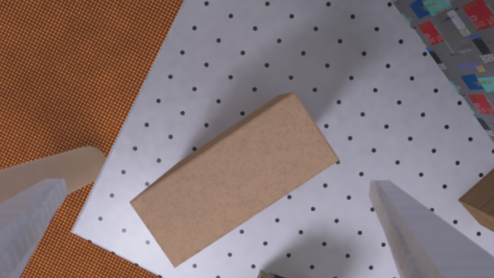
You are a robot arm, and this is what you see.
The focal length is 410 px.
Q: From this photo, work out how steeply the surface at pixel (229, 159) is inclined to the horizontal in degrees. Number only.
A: 0
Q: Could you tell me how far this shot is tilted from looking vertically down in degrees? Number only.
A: 5
